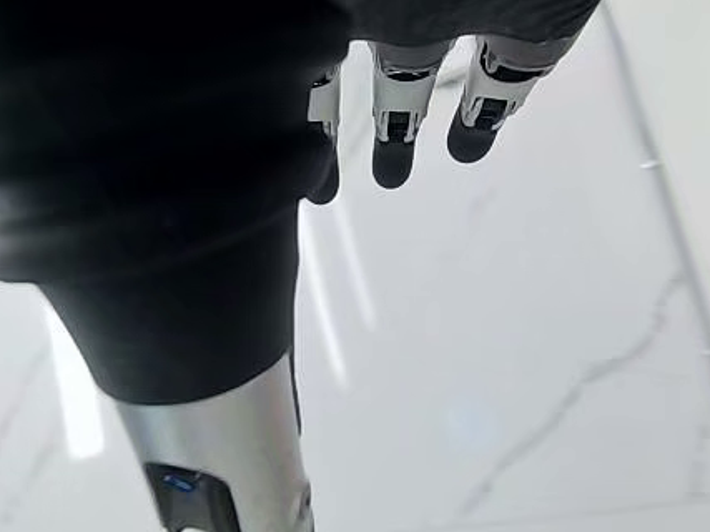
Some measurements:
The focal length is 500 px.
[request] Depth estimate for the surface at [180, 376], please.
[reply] Roughly 5.8 centimetres.
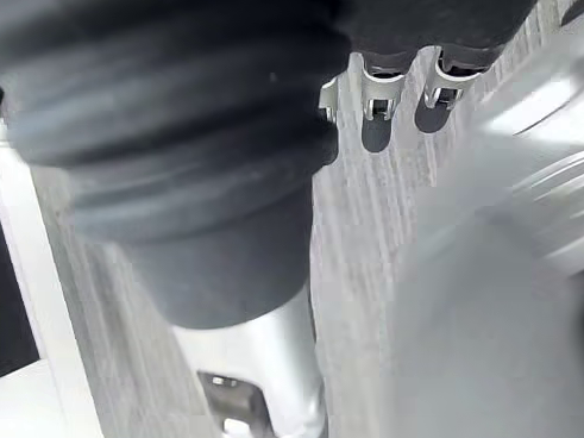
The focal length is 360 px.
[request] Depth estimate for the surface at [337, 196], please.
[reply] Roughly 66.3 centimetres.
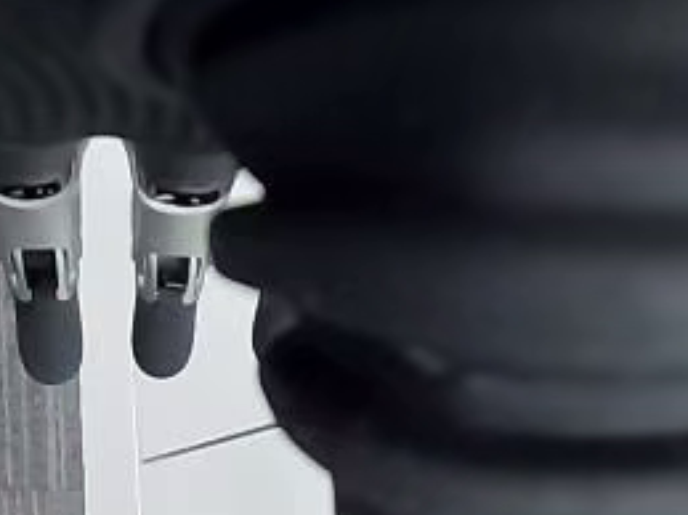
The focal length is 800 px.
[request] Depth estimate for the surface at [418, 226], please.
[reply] Roughly 5.4 centimetres.
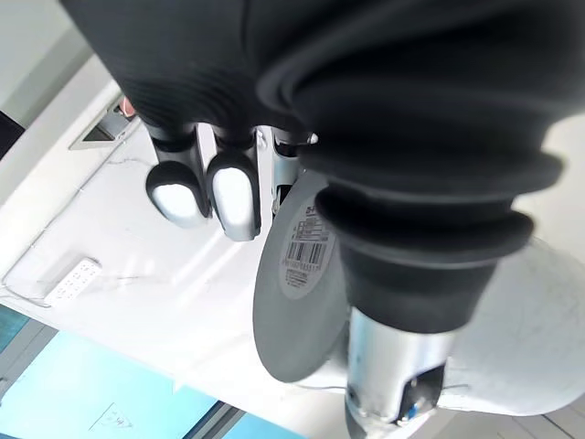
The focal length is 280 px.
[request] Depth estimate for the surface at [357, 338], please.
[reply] Roughly 7.5 centimetres.
